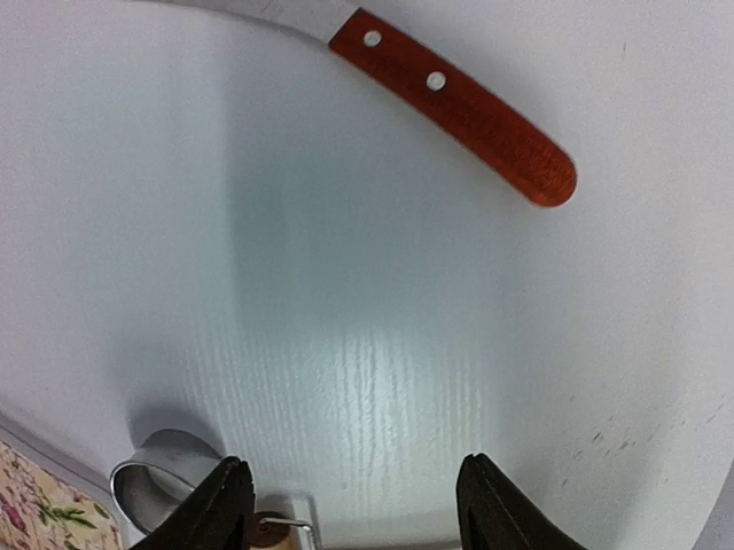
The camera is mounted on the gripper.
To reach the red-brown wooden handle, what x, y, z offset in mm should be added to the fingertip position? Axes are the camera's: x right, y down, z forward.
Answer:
(48, -109, 47)
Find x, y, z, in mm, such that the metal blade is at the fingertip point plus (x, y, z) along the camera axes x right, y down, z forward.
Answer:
(-20, -165, 57)
